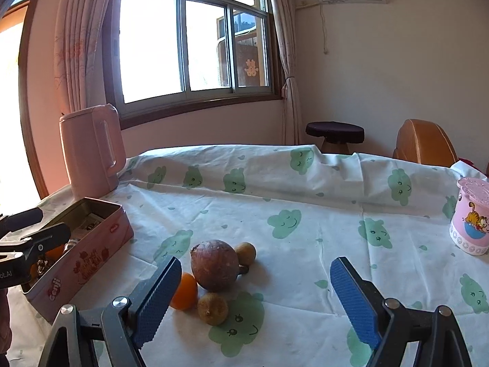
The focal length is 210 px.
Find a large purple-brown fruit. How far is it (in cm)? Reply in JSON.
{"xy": [215, 262], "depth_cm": 17.1}
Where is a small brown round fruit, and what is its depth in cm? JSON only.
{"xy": [211, 305], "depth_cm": 15.1}
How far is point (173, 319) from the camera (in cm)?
15.8
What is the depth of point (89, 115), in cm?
32.4
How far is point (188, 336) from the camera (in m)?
0.144
